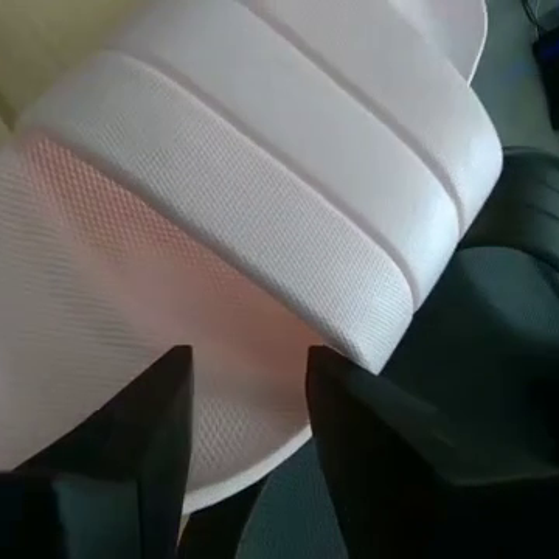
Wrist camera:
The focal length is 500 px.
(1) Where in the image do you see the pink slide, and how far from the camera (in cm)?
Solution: (59, 311), 11.5 cm
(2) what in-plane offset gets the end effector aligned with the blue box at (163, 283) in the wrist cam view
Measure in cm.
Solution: The camera can't see the blue box from here.
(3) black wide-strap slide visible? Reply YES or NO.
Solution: NO
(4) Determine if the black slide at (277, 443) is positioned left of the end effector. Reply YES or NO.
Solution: This image doesn't seem to have a black slide in it.
